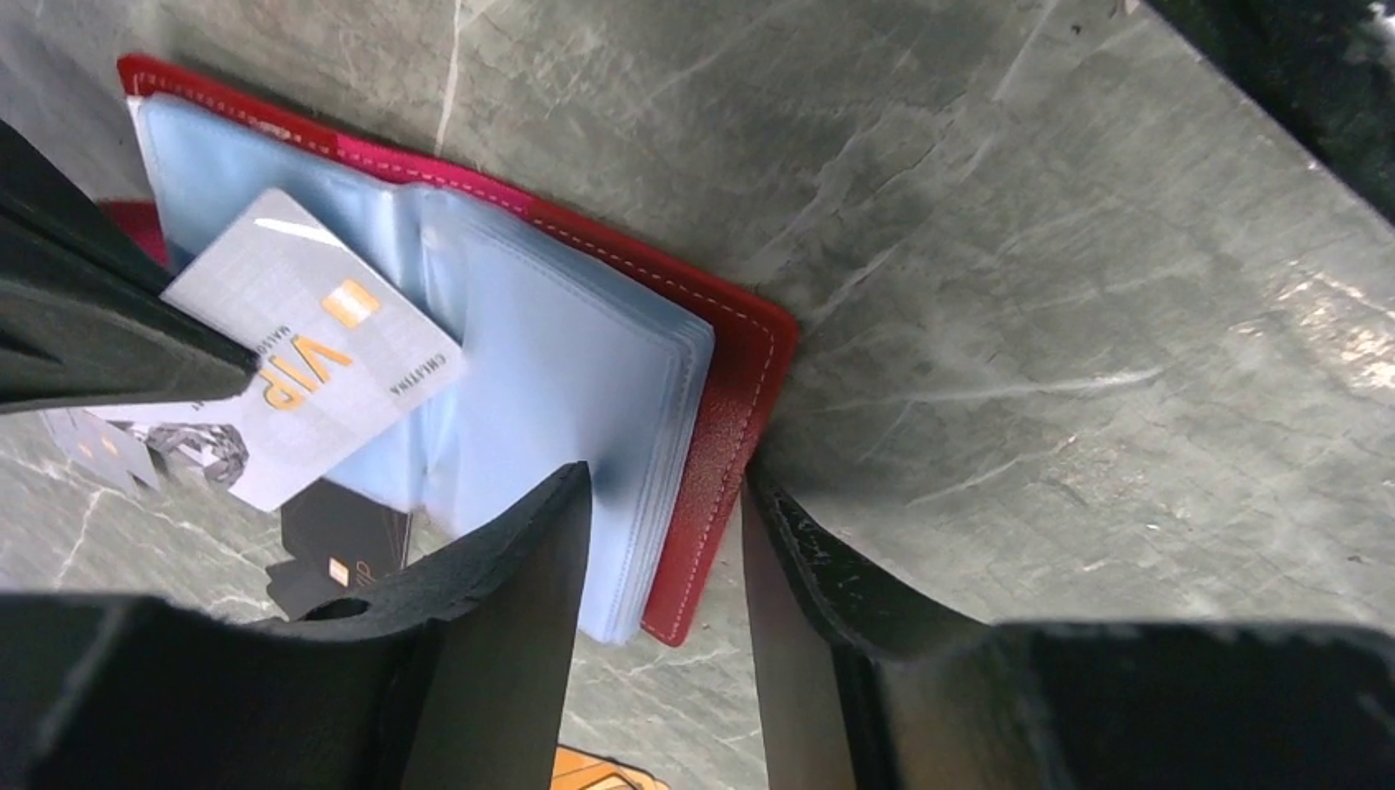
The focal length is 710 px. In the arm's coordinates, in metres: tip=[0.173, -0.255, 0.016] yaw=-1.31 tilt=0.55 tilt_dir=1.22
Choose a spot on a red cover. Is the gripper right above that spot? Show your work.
Red cover: at (757, 329)
Where the gripper would land: (666, 482)
Offset right in the picture: about 0.016 m
Offset up in the picture: about 0.036 m
Picture right, in the arm's axes = (cos(yaw), sin(yaw)) = (cos(-1.31), sin(-1.31)) = (0.258, -0.966)
Picture up, in the arm's axes = (-sin(yaw), cos(yaw)) = (0.966, 0.258)
Move = offset right * picture right + offset up * picture up = 0.016 * (0.258, -0.966) + 0.036 * (0.966, 0.258) = (0.039, -0.006) m
New position = tip + move = (0.173, -0.255) + (0.039, -0.006) = (0.212, -0.261) m
Length of the move = sqrt(0.039^2 + (-0.006)^2) = 0.039 m
Lined up (within 0.02 m)? 0.039 >= 0.02, so no
